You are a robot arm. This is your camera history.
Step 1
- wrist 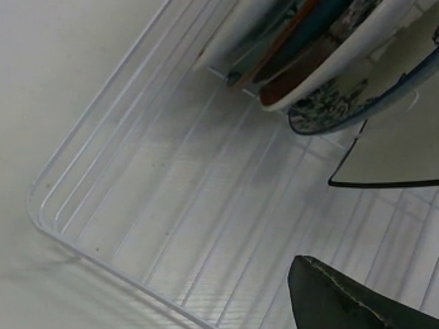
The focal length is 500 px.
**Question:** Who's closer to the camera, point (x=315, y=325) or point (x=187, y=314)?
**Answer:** point (x=315, y=325)

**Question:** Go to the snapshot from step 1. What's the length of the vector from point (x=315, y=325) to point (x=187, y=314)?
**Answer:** 0.239 m

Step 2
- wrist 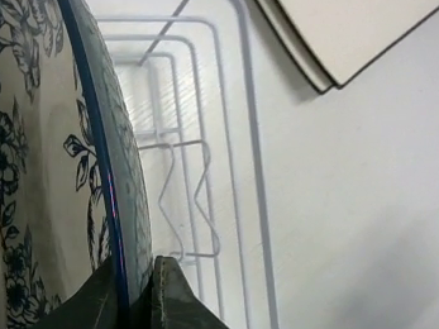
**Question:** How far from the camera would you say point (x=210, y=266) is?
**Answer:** 0.415 m

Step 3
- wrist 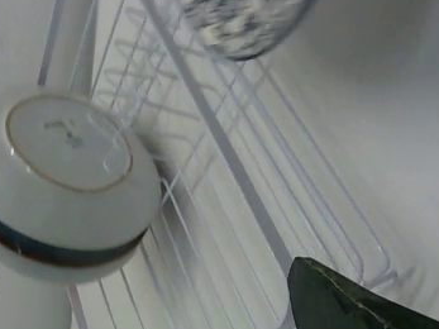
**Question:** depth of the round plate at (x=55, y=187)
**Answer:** 0.417 m

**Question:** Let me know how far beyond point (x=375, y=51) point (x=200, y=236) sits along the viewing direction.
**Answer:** 0.168 m

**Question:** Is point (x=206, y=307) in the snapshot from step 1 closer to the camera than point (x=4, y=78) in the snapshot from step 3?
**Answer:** yes

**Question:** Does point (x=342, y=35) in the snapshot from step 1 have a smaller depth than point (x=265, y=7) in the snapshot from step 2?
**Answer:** yes

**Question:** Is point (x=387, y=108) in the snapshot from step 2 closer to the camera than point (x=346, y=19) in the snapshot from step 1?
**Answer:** no

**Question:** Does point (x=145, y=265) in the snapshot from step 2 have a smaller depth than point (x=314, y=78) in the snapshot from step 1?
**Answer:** yes

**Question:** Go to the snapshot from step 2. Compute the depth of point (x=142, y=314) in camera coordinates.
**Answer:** 0.118 m

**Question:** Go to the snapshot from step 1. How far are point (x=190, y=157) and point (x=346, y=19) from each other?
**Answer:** 0.155 m

